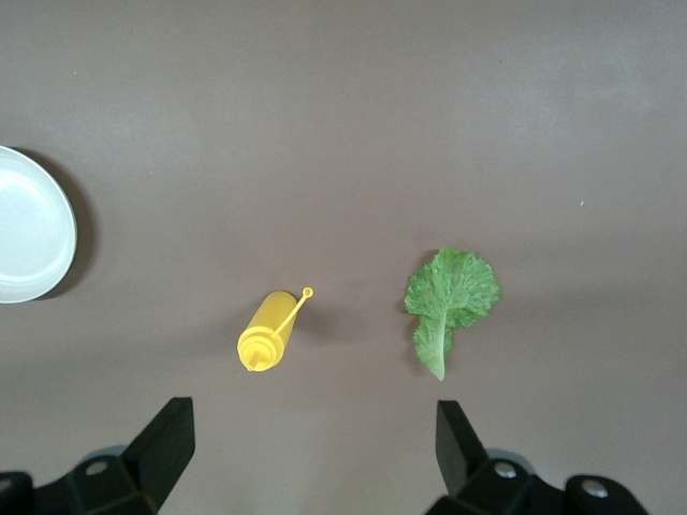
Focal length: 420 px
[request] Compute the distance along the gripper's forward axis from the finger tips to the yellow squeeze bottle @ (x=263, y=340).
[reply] 247 mm.
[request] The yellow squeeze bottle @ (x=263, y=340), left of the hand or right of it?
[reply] Left.
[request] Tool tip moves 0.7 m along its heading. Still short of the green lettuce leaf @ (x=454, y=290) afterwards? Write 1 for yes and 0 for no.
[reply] 0
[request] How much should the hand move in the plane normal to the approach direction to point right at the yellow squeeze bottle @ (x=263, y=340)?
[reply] 69 mm left; 50 mm down.
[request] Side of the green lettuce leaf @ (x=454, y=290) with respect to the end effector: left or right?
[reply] Right.
